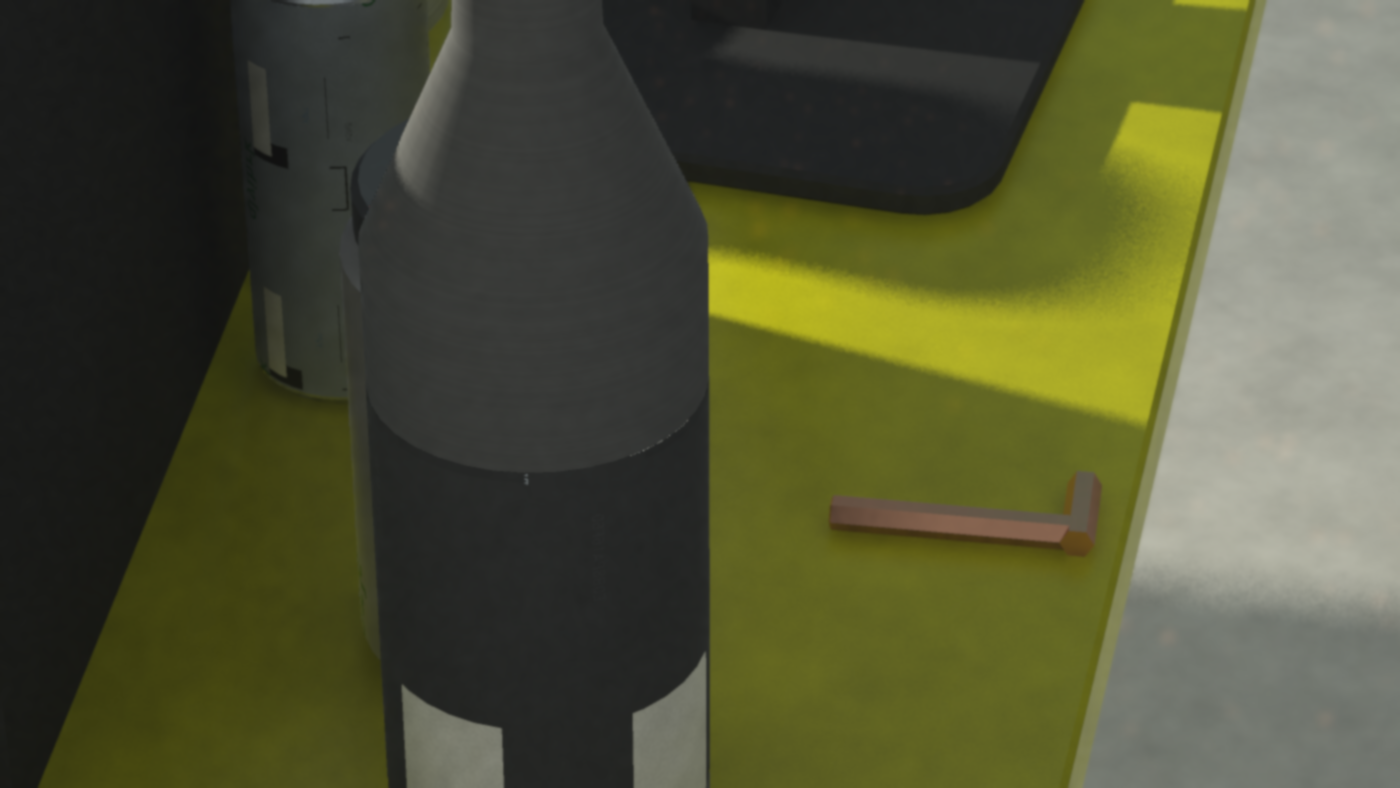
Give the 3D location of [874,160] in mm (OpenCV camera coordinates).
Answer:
(53, -71, 1297)

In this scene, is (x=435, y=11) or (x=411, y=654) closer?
(x=411, y=654)

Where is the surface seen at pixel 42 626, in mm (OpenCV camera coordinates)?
(-163, 58, 1058)

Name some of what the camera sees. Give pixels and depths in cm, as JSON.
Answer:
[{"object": "hex key", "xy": [980, 521], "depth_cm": 114.6}]

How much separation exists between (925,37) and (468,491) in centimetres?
47.4

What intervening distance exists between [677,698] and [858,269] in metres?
0.317

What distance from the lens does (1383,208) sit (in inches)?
111.89

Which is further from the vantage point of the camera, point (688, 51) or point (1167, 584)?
point (1167, 584)

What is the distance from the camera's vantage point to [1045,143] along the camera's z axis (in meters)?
1.325

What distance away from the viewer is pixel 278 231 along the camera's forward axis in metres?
1.176

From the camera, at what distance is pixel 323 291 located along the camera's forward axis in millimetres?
1181

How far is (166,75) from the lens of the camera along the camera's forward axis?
45.14 inches

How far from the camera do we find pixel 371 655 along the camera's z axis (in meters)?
1.110

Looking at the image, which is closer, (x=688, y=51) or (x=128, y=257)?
(x=128, y=257)

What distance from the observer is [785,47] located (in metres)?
1.355

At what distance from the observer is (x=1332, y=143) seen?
291.2 cm

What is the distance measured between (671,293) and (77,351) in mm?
223

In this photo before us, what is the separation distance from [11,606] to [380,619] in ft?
0.352
